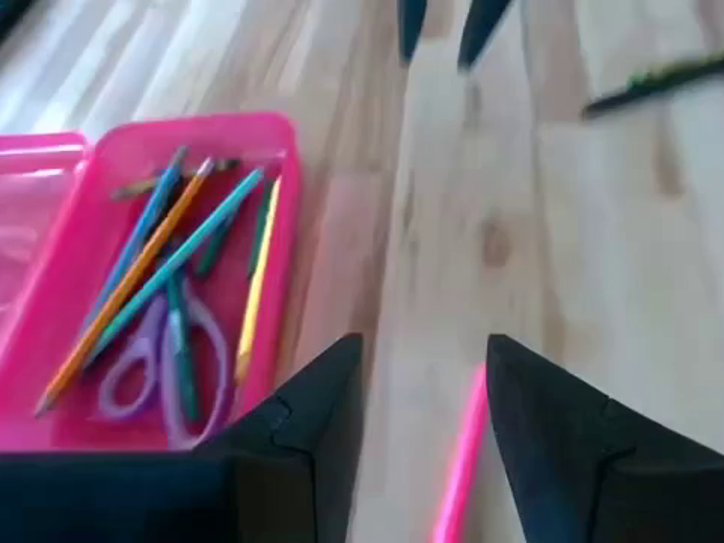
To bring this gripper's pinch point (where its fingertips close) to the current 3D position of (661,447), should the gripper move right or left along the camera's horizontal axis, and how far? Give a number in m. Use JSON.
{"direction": "right", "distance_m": 0.021}

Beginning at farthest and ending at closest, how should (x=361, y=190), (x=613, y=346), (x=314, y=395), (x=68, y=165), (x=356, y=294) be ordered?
1. (x=68, y=165)
2. (x=361, y=190)
3. (x=356, y=294)
4. (x=613, y=346)
5. (x=314, y=395)

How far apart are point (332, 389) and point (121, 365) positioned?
0.251 meters

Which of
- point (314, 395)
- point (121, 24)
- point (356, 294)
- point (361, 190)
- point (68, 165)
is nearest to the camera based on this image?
point (314, 395)

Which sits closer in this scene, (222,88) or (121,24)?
(222,88)

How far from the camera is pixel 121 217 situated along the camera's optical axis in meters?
0.354

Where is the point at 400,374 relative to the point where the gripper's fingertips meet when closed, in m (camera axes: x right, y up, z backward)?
(0.005, -0.036, -0.155)

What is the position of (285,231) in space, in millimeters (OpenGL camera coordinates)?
(-49, 26, -320)

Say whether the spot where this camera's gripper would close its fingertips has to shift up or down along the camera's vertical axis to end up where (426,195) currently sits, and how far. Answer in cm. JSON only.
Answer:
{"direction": "up", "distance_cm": 7.1}

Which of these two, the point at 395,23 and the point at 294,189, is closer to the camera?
the point at 294,189

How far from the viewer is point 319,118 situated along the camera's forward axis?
1.246ft

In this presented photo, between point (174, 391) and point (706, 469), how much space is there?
0.266 metres

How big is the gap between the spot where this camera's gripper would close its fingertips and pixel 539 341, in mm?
171

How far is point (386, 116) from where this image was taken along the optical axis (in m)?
0.368

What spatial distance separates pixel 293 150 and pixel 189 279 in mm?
114

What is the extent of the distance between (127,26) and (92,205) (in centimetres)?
24.8

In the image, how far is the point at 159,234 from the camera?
320 mm

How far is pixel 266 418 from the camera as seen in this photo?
0.221 feet

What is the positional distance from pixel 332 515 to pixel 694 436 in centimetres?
22.5

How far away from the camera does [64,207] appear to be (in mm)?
339

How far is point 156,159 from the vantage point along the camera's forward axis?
0.364 meters

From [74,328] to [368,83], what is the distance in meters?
0.273

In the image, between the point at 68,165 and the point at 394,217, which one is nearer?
the point at 394,217

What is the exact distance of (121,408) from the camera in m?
0.276

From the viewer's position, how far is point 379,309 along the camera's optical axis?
11.26 inches

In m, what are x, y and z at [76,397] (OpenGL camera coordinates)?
(-0.164, -0.072, -0.287)

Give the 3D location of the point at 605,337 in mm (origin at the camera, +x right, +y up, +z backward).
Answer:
(131, -35, -254)
